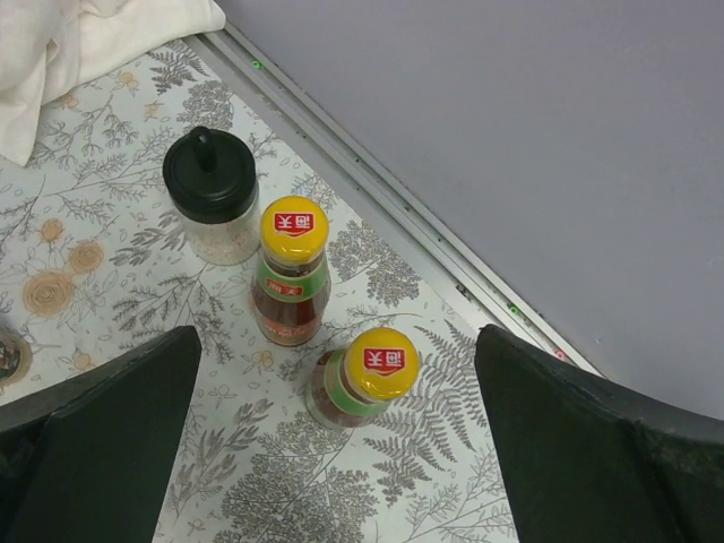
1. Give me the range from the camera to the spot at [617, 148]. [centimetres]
Its depth is about 32.3 centimetres.
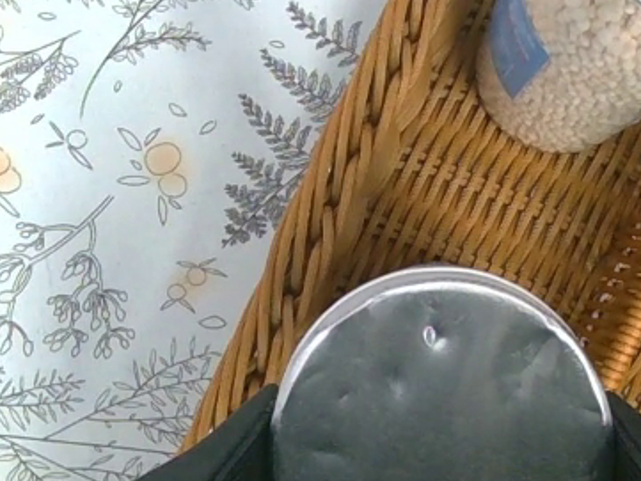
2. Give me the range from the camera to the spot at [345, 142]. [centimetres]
Its depth is about 22.0 centimetres.
